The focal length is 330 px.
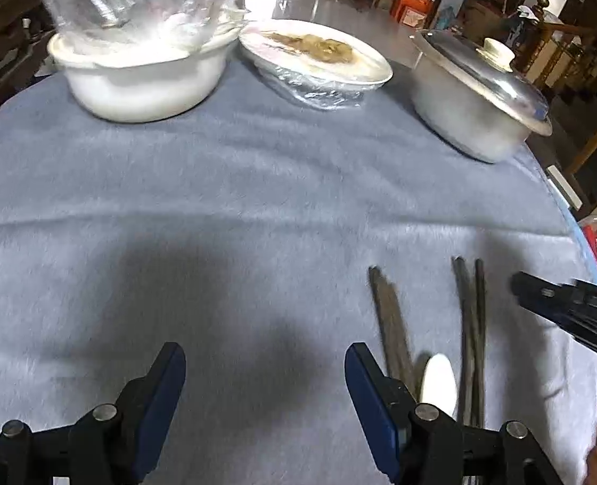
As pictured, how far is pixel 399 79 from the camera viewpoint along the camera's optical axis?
44.5cm

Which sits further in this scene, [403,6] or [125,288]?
[403,6]

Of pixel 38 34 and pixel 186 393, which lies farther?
pixel 38 34

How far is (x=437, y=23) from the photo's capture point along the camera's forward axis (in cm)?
328.4

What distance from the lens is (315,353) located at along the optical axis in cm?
18.8

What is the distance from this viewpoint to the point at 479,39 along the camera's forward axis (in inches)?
128.81

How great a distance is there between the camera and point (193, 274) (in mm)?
196

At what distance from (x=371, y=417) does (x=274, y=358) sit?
0.105 m

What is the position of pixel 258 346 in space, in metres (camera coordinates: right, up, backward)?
(-0.023, -0.060, -0.182)

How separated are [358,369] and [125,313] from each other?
5.57 inches

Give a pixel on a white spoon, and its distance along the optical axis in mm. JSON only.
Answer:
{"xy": [439, 382], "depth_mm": 182}

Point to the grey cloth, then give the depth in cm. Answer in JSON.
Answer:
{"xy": [157, 220], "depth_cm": 21.1}

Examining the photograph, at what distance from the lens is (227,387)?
0.539 ft

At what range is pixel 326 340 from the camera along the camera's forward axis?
19.5 cm

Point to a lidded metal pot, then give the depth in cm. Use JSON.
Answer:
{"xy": [476, 97], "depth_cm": 29.8}

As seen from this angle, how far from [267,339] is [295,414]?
48mm

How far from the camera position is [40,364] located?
0.136 meters

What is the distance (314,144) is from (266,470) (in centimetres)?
26.4

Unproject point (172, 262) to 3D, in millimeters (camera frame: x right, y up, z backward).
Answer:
(-80, -12, -197)

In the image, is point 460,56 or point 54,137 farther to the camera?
point 460,56
